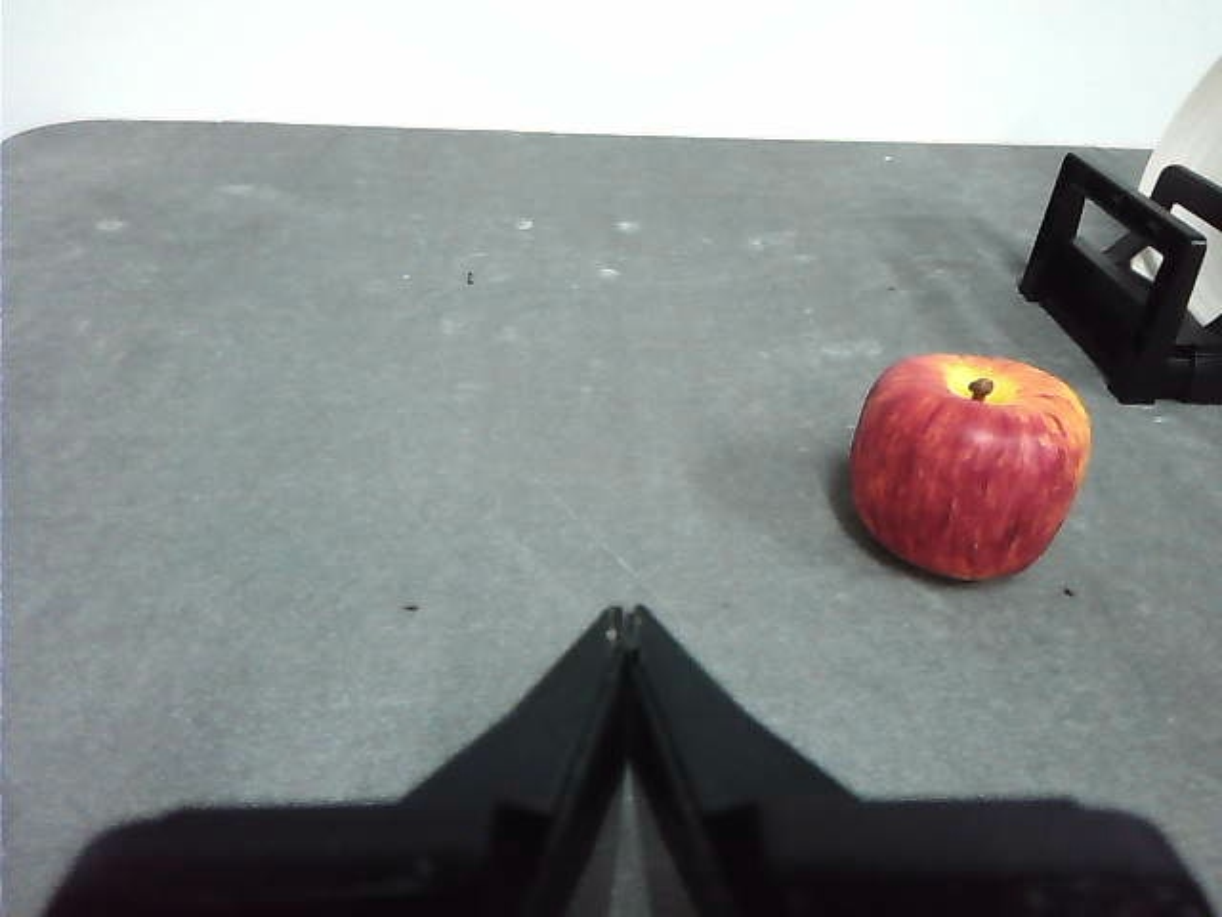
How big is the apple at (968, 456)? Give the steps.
Real size: about 7.6 cm
Edge pixels: (930, 571), (1001, 358)
Size in the image = sqrt((1001 - 930)^2 + (571 - 358)^2) = 225 px
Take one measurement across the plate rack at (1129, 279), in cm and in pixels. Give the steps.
Real size: about 10.2 cm
Edge pixels: (1119, 184), (1119, 402)
Size in the image = 402 - 184 = 218 px
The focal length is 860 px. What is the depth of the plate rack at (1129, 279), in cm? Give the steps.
Depth = focal length * real size / size in the image = 860 * 10.2 / 218 = 40.2 cm
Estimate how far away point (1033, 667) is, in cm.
26.8
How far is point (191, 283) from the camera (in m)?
0.447
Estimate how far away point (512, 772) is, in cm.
8.3
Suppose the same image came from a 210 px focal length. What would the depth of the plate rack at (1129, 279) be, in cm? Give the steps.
Depth = focal length * real size / size in the image = 210 * 10.2 / 218 = 9.8 cm
